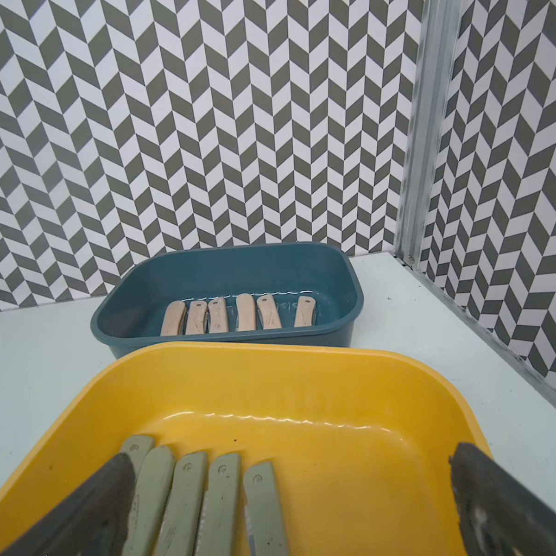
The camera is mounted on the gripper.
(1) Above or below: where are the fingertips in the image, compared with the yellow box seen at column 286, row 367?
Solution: below
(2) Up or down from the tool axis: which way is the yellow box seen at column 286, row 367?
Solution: down
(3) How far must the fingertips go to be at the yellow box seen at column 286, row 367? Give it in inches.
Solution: 4.8
